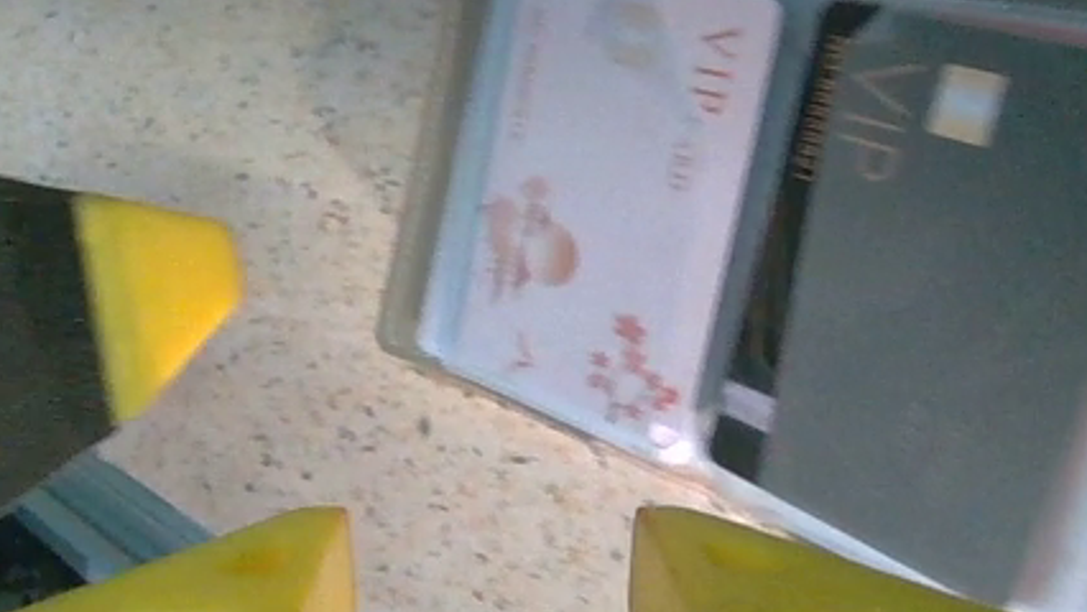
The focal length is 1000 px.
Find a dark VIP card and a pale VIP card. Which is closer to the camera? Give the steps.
Dark VIP card: at (978, 169), depth ~ 15.2 cm
Pale VIP card: at (634, 85), depth ~ 19.1 cm
Compare the depths: 15.2 < 19.1
Closer to the camera: dark VIP card
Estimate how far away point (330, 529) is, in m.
0.08
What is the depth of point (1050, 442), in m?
0.15
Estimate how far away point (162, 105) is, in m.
0.30
